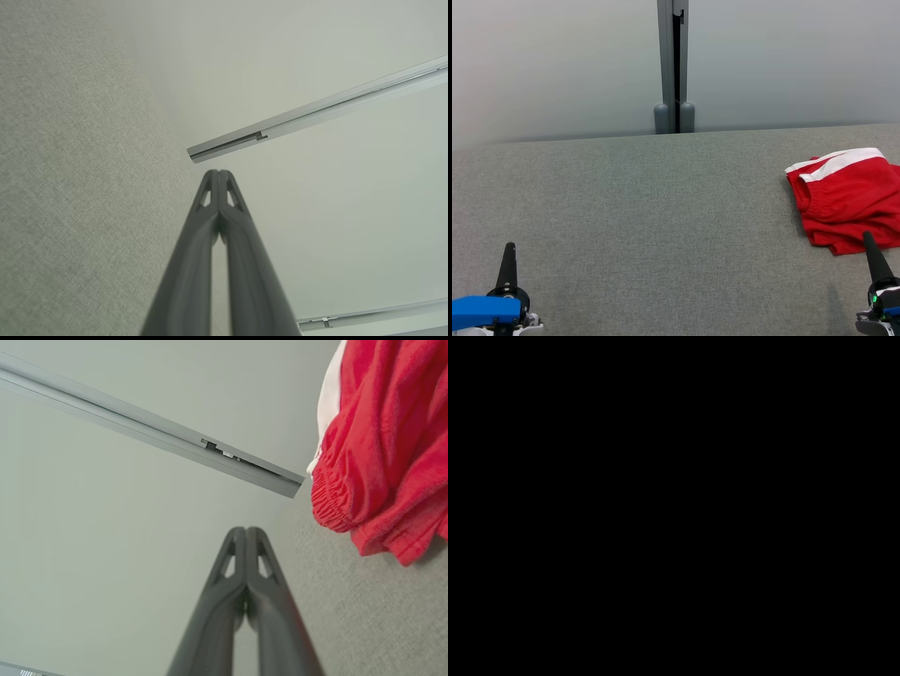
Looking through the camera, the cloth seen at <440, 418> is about 5.8 inches away.
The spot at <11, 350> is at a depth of 25.6 inches.
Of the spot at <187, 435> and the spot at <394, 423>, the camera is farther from the spot at <187, 435>.
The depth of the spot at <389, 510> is 7.0 inches.
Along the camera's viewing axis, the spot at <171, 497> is 31.6 inches out.
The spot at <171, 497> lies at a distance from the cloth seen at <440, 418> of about 27.3 inches.
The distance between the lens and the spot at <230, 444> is 28.6 inches.
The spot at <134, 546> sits 34.8 inches from the camera.
